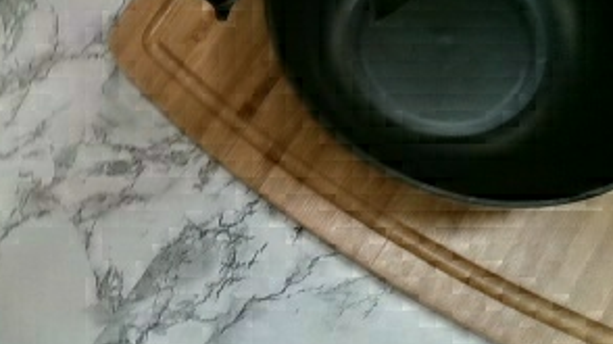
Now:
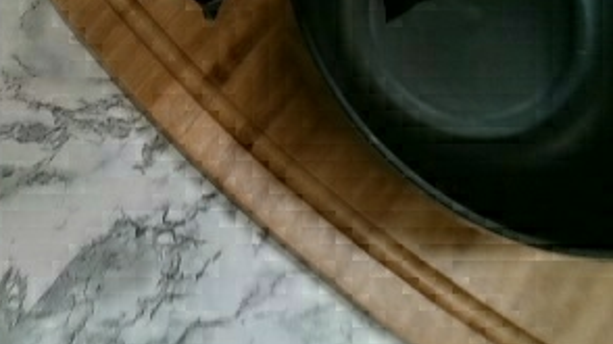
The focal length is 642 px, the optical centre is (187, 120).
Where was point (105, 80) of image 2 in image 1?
[166, 124]
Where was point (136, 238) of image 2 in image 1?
[200, 238]
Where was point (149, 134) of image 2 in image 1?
[202, 160]
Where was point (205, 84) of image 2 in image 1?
[239, 118]
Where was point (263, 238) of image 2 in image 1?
[299, 231]
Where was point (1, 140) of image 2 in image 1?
[95, 175]
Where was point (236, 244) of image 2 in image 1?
[278, 237]
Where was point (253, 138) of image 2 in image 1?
[279, 154]
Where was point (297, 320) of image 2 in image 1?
[331, 292]
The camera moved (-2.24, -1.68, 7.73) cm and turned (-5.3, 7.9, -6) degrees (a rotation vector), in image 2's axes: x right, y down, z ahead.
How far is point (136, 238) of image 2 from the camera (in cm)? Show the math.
Same point in image 1: (200, 238)
Lens distortion: small
Corrected for the turn = (200, 238) rotated by (5.3, -7.9, 6) degrees = (102, 174)
Disparity in y = 174 − 238 = -64 px
Pixels from centre = 174 − 120 = 54 px
Depth = (focal length × move down − pixels from centre × move ahead) ÷ disparity = (642 × (-1.68) − 54 × 7.73) ÷ (-64) = (-1078.56 − 417.42) ÷ (-64) = -1495.98 ÷ (-64) = 23.4 cm
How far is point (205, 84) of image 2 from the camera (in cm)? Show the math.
Same point in image 1: (239, 118)
Lens distortion: small
Corrected for the turn = (239, 118) rotated by (5.3, -7.9, 6) degrees = (154, 59)
Disparity in x = 154 − 205 = -51 px
Pixels from centre = 154 − 187 = -33 px
Depth = (focal length × move right − pixels from centre × move ahead) ÷ disparity = (642 × (-2.24) − (-33) × 7.73) ÷ (-51) = (-1438.08 − (-255.09)) ÷ (-51) = -1182.99 ÷ (-51) = 23.2 cm
